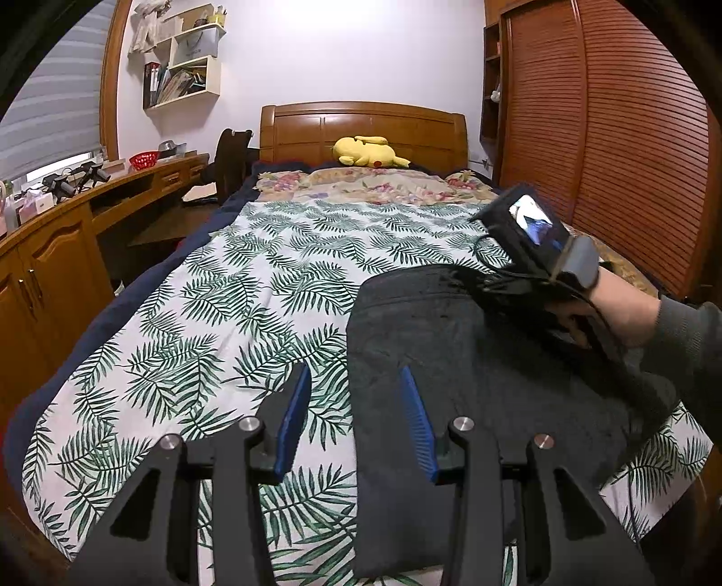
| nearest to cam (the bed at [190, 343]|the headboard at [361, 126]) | the bed |
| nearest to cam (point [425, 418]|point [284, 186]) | point [425, 418] |
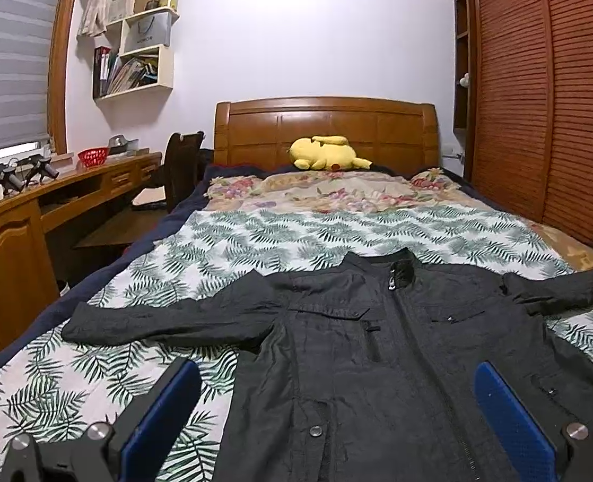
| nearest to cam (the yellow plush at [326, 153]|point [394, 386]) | point [394, 386] |
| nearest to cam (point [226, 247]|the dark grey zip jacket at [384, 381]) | the dark grey zip jacket at [384, 381] |
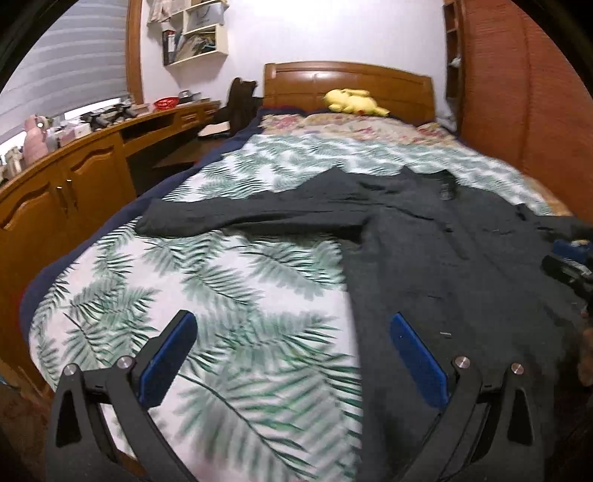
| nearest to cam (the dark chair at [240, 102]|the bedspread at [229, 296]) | the bedspread |
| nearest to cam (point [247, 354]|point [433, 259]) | point [247, 354] |
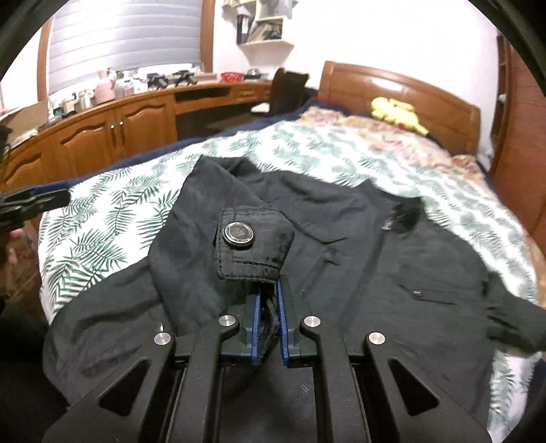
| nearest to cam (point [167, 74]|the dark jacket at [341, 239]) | the dark jacket at [341, 239] |
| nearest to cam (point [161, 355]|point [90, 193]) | point [161, 355] |
